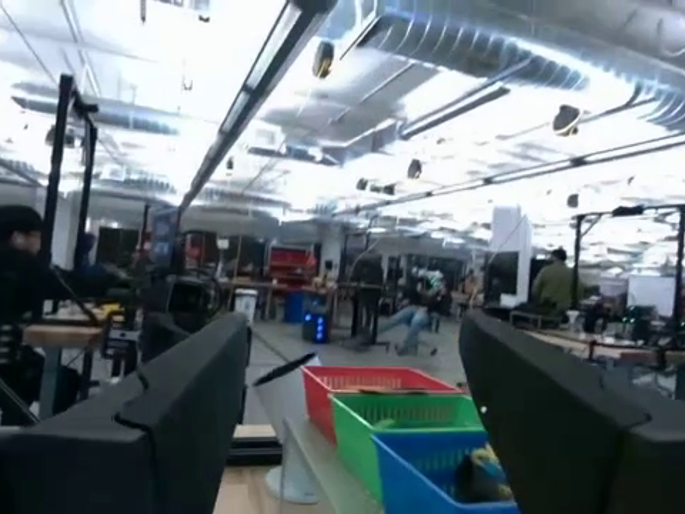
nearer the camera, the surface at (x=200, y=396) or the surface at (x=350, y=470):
the surface at (x=200, y=396)
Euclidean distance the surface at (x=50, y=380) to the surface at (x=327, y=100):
367.9 cm
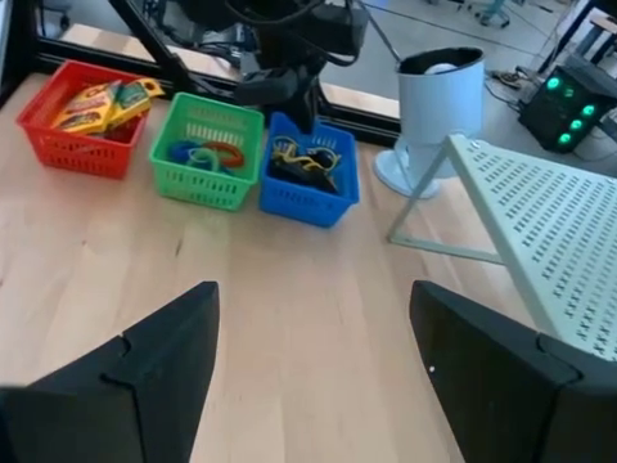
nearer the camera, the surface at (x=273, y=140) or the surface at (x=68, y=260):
the surface at (x=68, y=260)
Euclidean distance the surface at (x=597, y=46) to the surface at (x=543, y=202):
395.1 cm
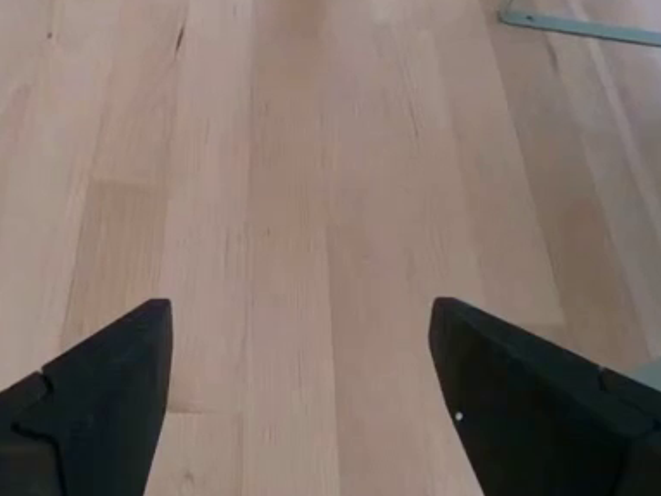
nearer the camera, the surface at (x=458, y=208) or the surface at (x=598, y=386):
the surface at (x=598, y=386)
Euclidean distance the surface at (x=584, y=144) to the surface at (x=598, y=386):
38.6 cm
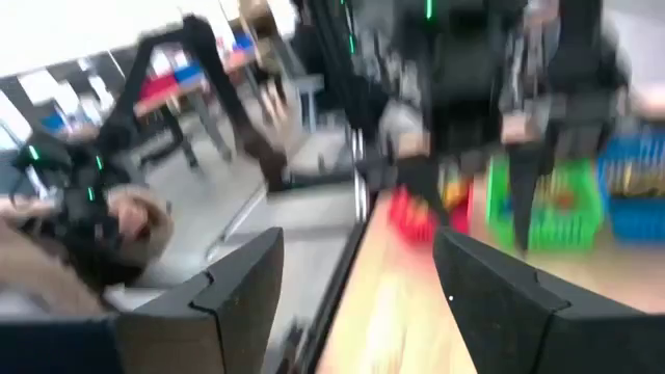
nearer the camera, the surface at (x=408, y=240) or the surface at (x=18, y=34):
the surface at (x=408, y=240)
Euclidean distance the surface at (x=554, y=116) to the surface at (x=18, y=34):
353.5 cm
